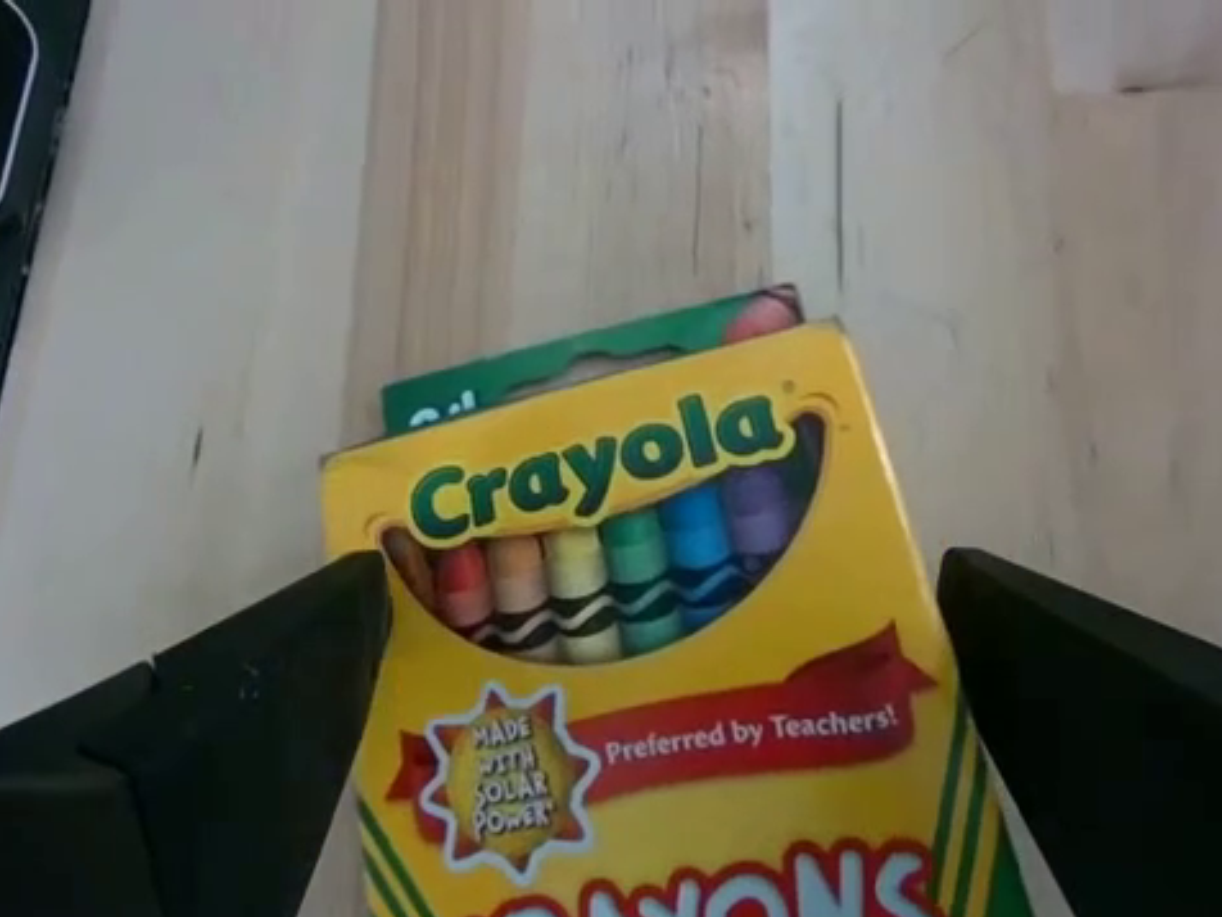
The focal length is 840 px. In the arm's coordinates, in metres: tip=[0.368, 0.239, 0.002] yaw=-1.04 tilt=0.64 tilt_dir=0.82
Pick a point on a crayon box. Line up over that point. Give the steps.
Crayon box: pixel (648, 671)
Going straight down, the gripper lands at: (685, 600)
Error right in the picture ≈ -0.003 m
Error up in the picture ≈ -0.010 m
Picture right, in the arm's axes = (cos(yaw), sin(yaw)) = (cos(-1.04), sin(-1.04)) = (0.506, -0.862)
Picture up, in the arm's axes = (-sin(yaw), cos(yaw)) = (0.862, 0.506)
Move = error right × picture right + error up × picture up = -0.003 × (0.506, -0.862) + (-0.010) × (0.862, 0.506) = (-0.010, -0.002) m
Goal = tip + move = (0.368, 0.239) + (-0.010, -0.002) = (0.358, 0.237) m
Length of the move = √((-0.010)² + (-0.002)²) = 0.010 m
Lined up already (within 0.02 m)? 0.010 < 0.02, so yes
